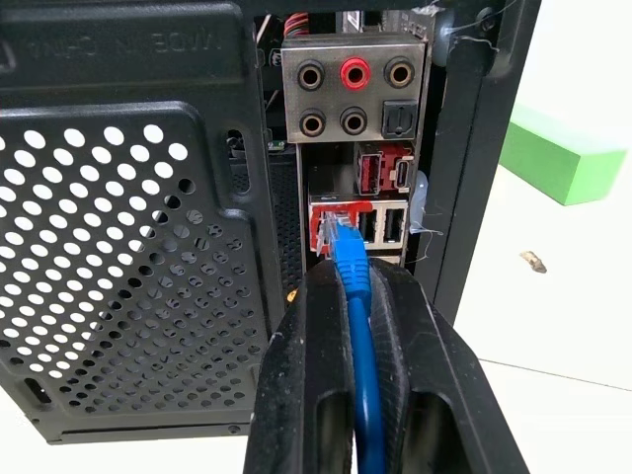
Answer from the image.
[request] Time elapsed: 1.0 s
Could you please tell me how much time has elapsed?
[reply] The time elapsed is 1.0 s.
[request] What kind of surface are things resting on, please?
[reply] A plain white surface
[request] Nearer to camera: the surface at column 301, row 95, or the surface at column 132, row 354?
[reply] the surface at column 301, row 95
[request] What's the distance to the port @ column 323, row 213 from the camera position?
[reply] 4.8 inches
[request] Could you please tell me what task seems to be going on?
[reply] A gripper seems to be plugging a cable into, or unplugging it from, a computer.
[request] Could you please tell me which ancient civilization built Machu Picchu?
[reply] The Inca
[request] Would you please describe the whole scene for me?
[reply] A black gripper holds a blue cable with a clear plug up to the rear ports of a black computer case. The panel has round audio jacks, one of them ringed in red, above several USB ports. A perforated black panel is on the left, and a green block sits on a white surface on the right.
